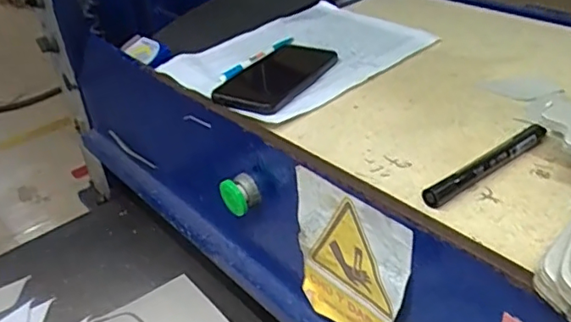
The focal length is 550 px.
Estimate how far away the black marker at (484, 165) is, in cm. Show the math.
Edge pixels: (425, 203), (546, 129)
True size across the line of sight ≈ 11.6 cm
Size in pixels = √((546 - 425)² + (203 - 129)²) = 142 px
Distance from the camera = focal length × true size / size in pixels = 550 × 11.6 / 142 = 44.9 cm
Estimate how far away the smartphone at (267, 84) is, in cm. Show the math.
Edge pixels: (211, 98), (336, 53)
True size across the line of sight ≈ 15.2 cm
Size in pixels = √((336 - 211)² + (98 - 53)²) = 133 px
Distance from the camera = focal length × true size / size in pixels = 550 × 15.2 / 133 = 62.9 cm
